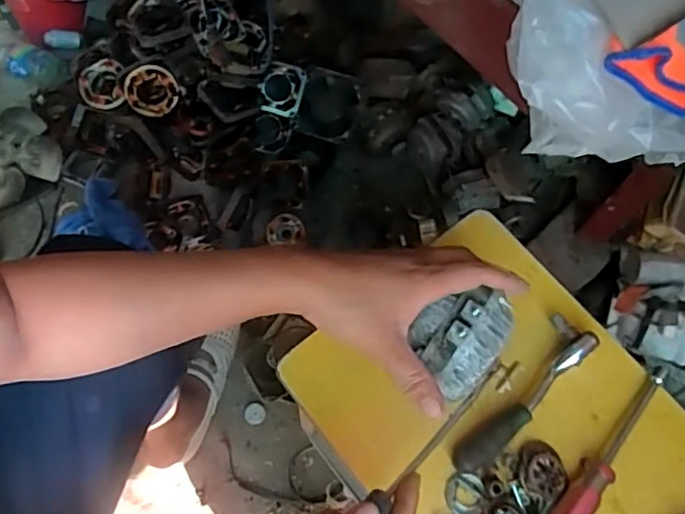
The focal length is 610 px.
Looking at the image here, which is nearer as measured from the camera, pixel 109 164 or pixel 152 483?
pixel 152 483

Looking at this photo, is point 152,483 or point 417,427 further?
point 152,483

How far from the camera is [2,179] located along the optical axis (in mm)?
911

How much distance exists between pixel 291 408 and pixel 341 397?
0.431m

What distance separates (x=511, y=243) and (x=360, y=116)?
1.787 feet

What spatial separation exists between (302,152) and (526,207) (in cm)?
39.3

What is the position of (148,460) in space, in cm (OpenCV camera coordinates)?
(-26.0, 27.2, 79.7)

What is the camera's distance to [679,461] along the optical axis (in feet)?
1.598

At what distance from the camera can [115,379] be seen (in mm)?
464

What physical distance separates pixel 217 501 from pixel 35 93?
75.4 cm

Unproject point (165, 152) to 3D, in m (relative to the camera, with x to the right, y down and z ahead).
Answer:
(-0.272, -0.160, 0.917)

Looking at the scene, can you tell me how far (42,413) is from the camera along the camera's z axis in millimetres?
441

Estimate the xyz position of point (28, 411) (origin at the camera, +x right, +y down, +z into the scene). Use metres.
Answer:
(-0.235, 0.115, 0.439)

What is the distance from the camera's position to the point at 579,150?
0.382m

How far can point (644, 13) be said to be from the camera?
1.033ft

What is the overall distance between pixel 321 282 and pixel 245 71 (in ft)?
2.089

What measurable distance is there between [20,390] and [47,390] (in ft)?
0.066

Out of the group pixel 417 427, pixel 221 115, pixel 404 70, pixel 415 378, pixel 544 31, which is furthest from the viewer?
pixel 404 70

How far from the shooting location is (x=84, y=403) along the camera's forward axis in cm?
44.5

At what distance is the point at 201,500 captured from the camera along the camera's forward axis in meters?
0.850

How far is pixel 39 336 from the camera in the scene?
38.1 cm

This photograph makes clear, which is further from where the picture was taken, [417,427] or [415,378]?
[417,427]

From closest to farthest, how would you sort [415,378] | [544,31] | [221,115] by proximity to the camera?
[544,31] → [415,378] → [221,115]
